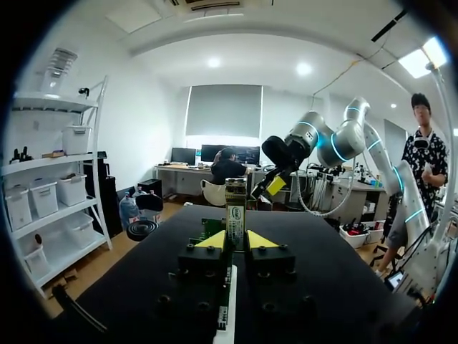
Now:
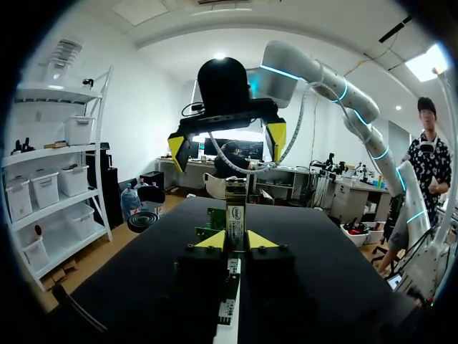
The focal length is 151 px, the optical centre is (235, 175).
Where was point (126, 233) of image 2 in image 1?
[125, 242]
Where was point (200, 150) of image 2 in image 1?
[197, 156]
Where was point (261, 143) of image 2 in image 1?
[257, 148]
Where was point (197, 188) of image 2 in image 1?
[195, 195]
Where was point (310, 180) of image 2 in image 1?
[308, 183]
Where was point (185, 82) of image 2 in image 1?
[180, 89]
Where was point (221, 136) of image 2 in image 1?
[217, 142]
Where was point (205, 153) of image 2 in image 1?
[202, 160]
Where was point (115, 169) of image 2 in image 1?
[113, 178]
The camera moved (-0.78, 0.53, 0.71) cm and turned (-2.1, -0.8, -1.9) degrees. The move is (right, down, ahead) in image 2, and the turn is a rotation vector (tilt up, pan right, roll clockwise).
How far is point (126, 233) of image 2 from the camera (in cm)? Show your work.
Match in image 1: (125, 242)
Lens distortion: too large to triangulate
Estimated depth ≈ 130.8 cm
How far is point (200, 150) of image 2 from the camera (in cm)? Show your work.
Match in image 1: (197, 156)
Lens distortion: small
With the camera's turn undone = (197, 156) rotated by (2.1, 0.8, 1.9) degrees = (200, 149)
Shift in y = 149 − 150 = -1 px, too small to triangulate
Estimated depth ≈ 318.3 cm
